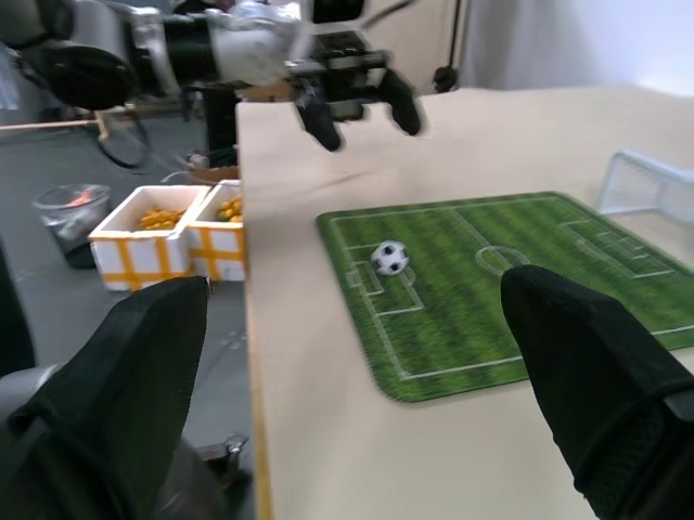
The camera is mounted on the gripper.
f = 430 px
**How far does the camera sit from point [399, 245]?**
27.9 cm

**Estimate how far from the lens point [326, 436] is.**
18.2 cm

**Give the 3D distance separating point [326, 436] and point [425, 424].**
4.3 cm

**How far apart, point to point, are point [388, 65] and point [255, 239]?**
17.4 cm

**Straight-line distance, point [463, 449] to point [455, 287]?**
11.5 cm

